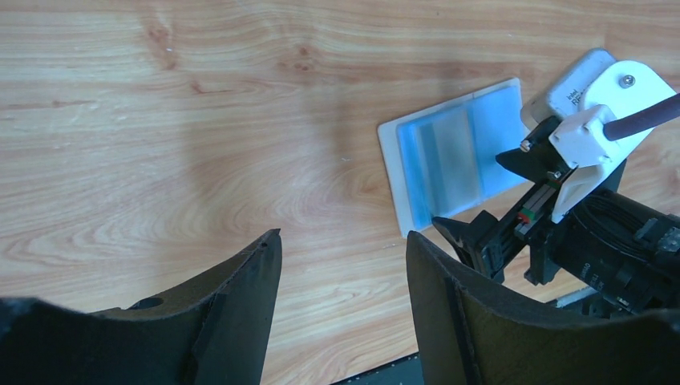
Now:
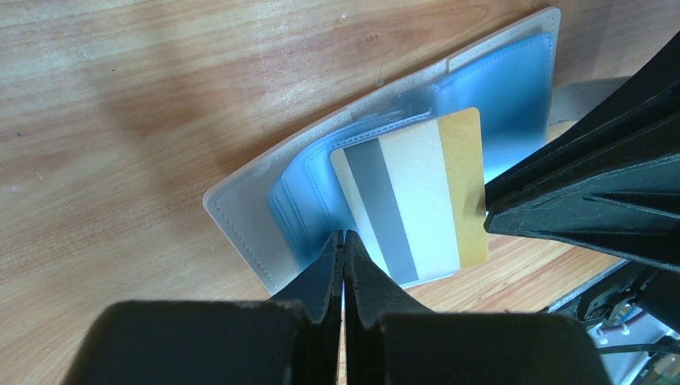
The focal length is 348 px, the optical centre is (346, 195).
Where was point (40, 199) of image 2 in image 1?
[344, 93]
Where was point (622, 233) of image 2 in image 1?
moved
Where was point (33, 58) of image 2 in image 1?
[363, 46]
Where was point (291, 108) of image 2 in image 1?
[427, 87]
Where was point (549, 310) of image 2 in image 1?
[558, 303]
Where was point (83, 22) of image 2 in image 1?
[379, 40]
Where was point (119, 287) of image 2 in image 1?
[348, 146]
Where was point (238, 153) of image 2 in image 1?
[406, 99]
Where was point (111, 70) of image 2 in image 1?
[380, 55]
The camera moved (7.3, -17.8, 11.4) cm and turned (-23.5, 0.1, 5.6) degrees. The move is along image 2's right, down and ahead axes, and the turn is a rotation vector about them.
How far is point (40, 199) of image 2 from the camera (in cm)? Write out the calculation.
Same point in image 1: (344, 93)
Lens distortion: small
With the camera's turn undone = (344, 93) rotated by (23.5, -0.1, -5.6) degrees = (322, -94)
Shift in y = -94 - 199 = -293 px
Pixels from centre = -94 - 195 = -289 px
Depth = (focal length * move down - pixels from centre * move ahead) / shift = (348 * (-17.8) - (-289) * 11.4) / (-293) = (-6194.4 - (-3294.6)) / (-293) = -2899.8 / (-293) = 9.9 cm
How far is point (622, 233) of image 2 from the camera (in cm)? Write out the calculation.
Same point in image 1: it moved, so can't triangulate
Depth ~ 13.6 cm
